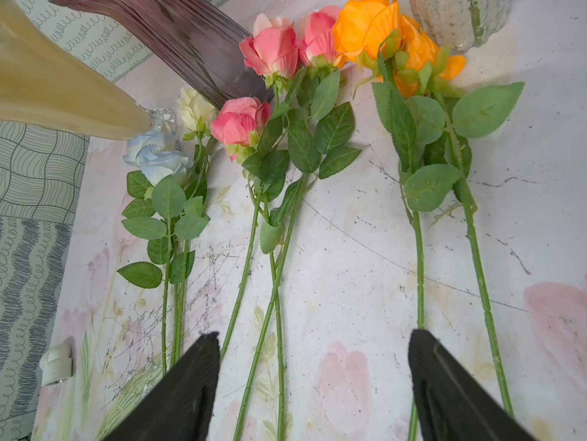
If the orange rose stem at (469, 204) tows the leafy flower stem at (248, 260) behind it, which way is the pair heading in the image, right or left?
Right.

Turn this photo 90° to the right: does the leafy flower stem at (248, 260) end up above or below the orange rose stem at (469, 204)?
Above.

